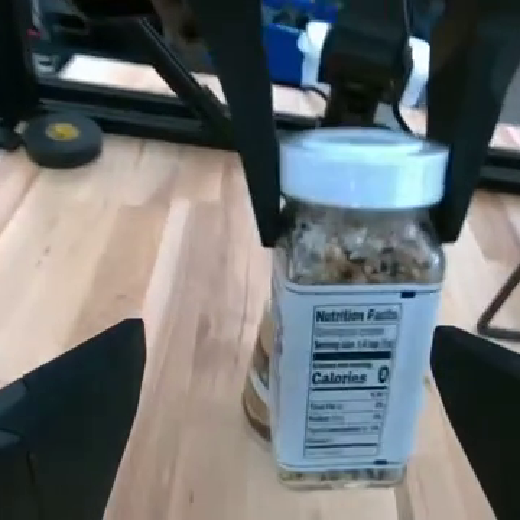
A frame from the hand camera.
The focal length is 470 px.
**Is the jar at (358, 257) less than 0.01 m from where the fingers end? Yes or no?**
No

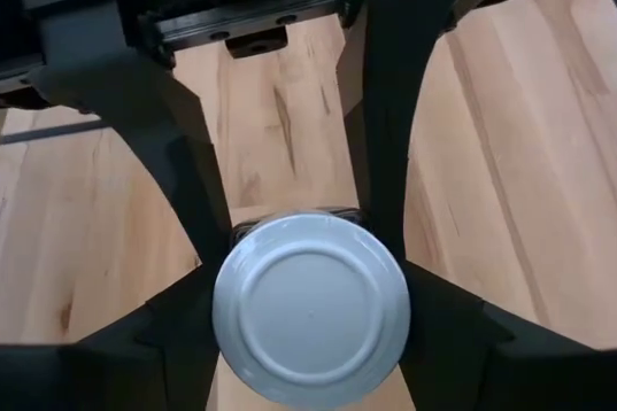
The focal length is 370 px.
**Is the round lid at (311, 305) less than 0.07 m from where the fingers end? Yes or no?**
Yes

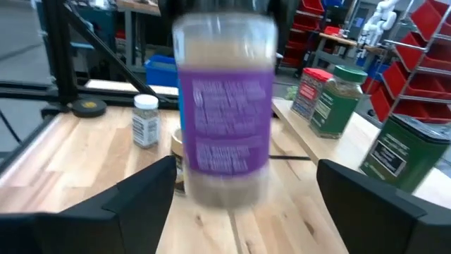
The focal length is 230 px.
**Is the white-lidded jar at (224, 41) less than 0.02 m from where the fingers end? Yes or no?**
No

